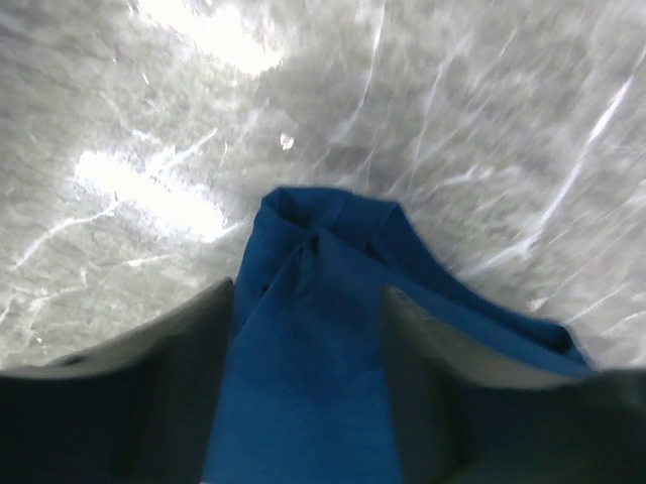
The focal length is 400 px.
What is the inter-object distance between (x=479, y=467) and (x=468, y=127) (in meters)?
0.17

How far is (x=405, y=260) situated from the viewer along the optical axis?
21.2 centimetres

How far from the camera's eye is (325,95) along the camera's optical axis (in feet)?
0.61

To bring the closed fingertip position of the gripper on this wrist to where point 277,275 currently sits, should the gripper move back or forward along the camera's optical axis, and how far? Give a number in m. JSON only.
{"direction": "forward", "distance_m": 0.053}

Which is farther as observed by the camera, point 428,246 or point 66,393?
point 428,246

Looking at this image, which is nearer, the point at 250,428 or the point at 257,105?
the point at 257,105

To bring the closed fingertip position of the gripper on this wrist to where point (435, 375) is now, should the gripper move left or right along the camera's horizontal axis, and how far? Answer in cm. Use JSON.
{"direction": "right", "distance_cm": 2.8}

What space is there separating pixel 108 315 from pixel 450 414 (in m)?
0.21

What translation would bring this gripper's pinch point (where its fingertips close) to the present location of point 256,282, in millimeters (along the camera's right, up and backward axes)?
(-28, -2, -58)

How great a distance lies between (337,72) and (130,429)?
0.544ft

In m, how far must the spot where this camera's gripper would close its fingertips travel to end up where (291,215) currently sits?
0.06

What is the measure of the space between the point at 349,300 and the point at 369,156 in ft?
0.25

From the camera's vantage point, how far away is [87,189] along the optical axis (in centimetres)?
19.4

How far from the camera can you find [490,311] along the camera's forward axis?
23.5cm

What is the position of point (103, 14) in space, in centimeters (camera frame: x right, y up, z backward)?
(-9.4, 9.9, -16.8)

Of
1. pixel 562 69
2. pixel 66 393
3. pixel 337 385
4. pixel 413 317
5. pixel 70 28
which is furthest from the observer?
pixel 337 385

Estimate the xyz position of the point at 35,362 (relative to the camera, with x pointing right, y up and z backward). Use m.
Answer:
(-0.166, -0.069, -0.227)

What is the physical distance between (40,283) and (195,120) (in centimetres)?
12.3

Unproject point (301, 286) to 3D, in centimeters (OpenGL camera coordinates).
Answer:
(-1.1, -2.2, -20.6)

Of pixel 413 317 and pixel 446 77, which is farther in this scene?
pixel 446 77

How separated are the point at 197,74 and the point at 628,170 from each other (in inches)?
9.02

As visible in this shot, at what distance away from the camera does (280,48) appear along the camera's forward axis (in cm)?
17.8

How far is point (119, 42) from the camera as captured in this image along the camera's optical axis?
0.17m

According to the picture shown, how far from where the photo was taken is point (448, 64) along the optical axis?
0.19 m

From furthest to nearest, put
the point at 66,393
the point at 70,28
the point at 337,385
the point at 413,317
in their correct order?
1. the point at 337,385
2. the point at 70,28
3. the point at 413,317
4. the point at 66,393

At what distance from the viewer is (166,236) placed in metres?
0.21

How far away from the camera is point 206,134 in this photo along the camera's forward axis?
0.19 meters
